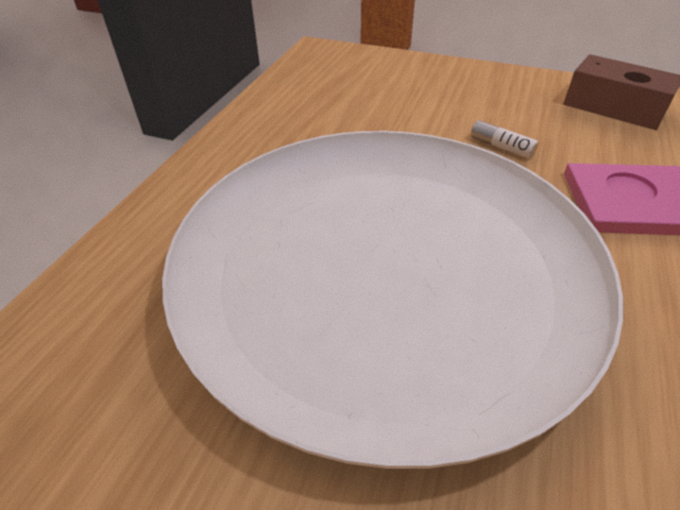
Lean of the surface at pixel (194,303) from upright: 62°
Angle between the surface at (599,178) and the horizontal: 0°
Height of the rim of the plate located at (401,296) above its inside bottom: 0.8 in
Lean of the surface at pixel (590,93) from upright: 0°
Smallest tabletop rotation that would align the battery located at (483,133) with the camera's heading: 49°
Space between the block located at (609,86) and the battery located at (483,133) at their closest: 3.5 in
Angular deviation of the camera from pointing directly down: 45°
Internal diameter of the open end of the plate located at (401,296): 9.3 in
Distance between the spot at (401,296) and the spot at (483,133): 7.1 in
